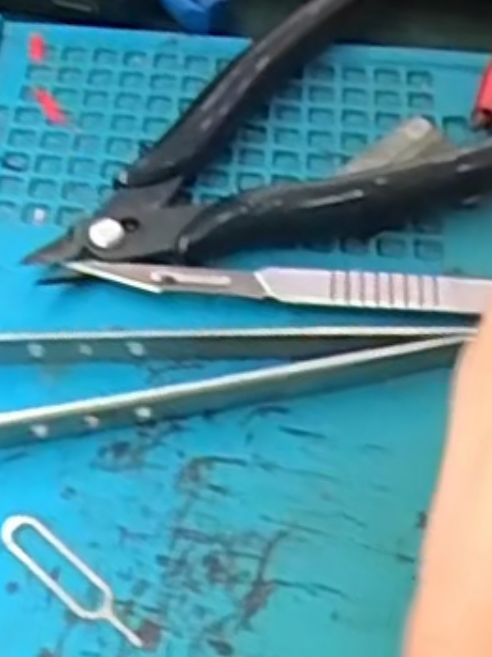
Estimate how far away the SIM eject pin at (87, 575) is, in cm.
19.7
